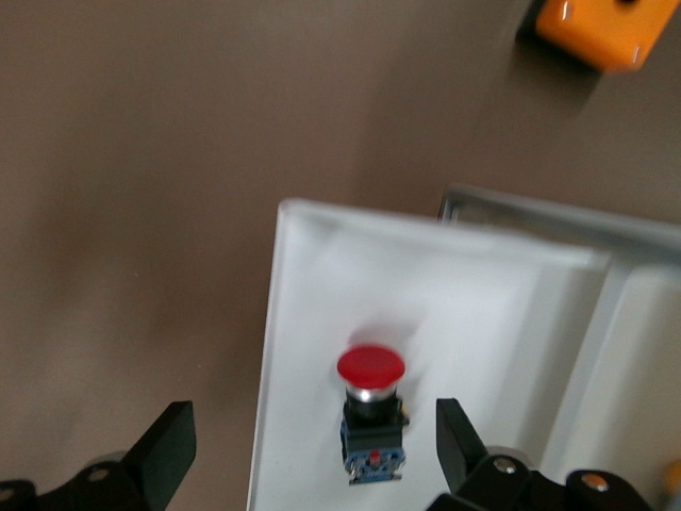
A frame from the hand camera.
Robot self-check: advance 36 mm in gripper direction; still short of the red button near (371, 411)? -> yep
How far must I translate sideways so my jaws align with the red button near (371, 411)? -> right: 28 mm
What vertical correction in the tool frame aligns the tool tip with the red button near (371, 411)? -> down: 34 mm
